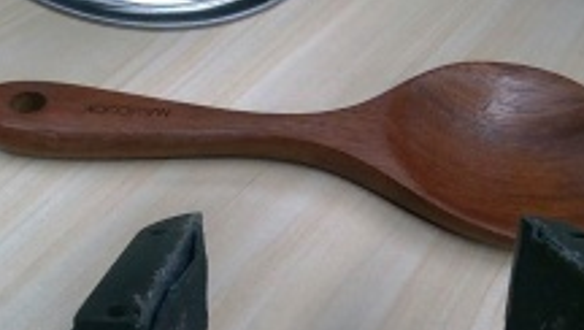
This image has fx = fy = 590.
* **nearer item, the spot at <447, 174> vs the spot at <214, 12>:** the spot at <447, 174>
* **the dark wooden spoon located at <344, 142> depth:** 18cm
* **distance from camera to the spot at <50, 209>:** 17cm
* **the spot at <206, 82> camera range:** 21cm
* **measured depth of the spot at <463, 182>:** 19cm
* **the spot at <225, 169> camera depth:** 19cm
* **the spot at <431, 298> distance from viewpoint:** 17cm
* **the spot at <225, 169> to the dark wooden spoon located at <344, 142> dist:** 4cm
